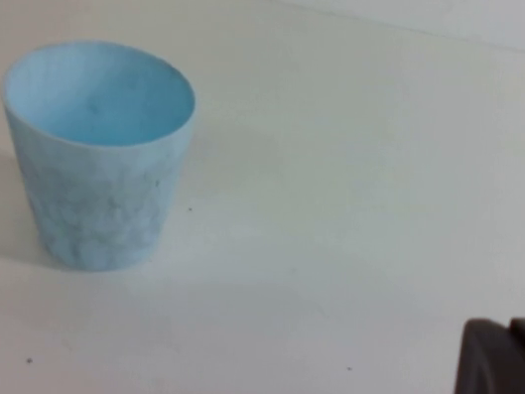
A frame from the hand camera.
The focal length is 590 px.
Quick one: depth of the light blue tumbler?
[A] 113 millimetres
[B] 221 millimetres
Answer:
B
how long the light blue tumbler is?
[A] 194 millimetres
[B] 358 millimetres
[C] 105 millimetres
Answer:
C
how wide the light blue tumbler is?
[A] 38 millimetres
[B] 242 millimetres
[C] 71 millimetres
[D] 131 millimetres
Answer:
C
